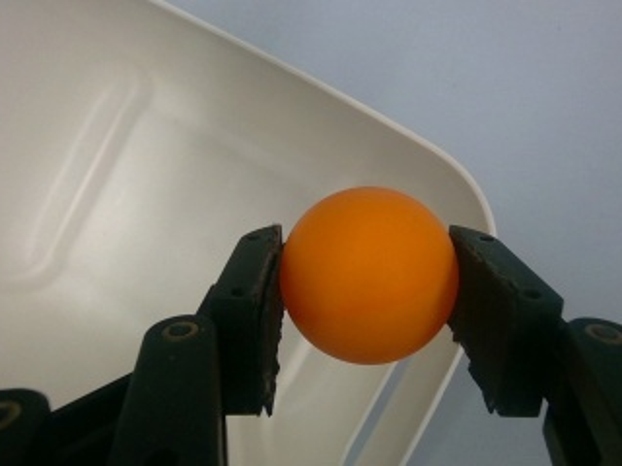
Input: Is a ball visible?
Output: yes
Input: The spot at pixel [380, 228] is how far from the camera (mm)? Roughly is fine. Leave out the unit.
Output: 75
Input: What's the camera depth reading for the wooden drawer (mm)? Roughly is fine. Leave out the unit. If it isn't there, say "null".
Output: null
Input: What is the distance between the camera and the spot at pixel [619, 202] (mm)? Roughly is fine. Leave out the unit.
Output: 253
